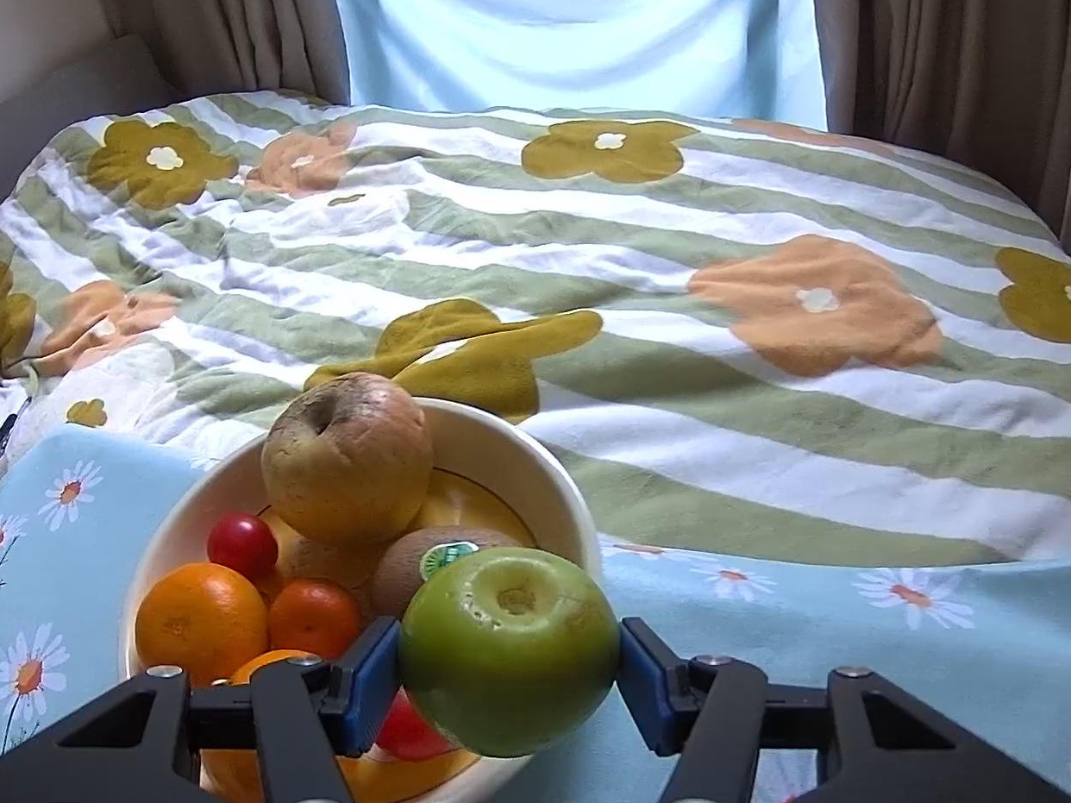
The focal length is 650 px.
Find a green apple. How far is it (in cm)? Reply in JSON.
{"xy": [511, 638], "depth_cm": 11.8}
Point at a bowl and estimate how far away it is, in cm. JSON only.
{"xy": [478, 448], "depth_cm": 28.0}
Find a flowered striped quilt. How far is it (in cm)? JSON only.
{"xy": [775, 342], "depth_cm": 57.4}
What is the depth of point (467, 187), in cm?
88.9
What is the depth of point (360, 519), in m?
0.24
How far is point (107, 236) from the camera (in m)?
0.94
